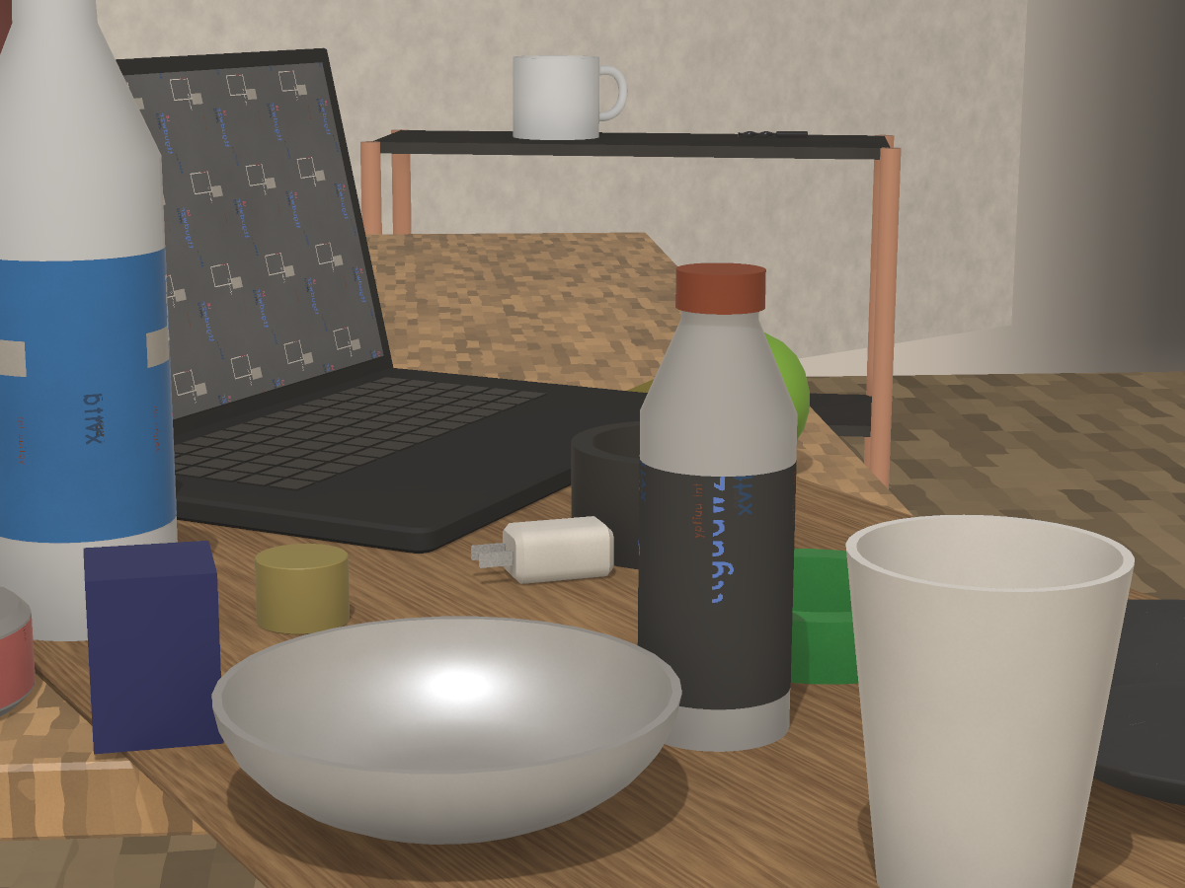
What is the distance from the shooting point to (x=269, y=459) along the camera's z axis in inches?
41.96

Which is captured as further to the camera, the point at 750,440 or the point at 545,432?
the point at 545,432

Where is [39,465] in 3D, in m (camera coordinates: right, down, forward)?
(-0.213, 0.008, 0.801)

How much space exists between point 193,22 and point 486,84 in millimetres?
790

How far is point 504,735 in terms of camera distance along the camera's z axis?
2.296ft

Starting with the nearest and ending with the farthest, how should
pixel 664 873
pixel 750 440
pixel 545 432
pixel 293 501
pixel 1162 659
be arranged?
pixel 664 873 < pixel 750 440 < pixel 1162 659 < pixel 293 501 < pixel 545 432

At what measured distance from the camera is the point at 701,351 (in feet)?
2.247

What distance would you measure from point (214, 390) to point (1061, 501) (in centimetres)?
328.4

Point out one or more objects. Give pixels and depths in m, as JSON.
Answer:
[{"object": "block", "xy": [152, 645], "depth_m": 0.696}, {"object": "cup", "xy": [983, 693], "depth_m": 0.553}]

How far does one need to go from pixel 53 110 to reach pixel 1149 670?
1.502 feet

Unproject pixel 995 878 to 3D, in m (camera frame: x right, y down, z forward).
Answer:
(0.111, 0.119, 0.571)

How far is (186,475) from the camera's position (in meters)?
1.032

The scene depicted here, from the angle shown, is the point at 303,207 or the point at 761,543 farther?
the point at 303,207

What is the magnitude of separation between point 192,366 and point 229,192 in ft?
0.369

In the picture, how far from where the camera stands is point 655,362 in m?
1.419

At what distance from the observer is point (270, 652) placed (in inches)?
26.99

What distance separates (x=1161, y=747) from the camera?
698mm

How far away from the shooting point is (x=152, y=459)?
2.695 ft
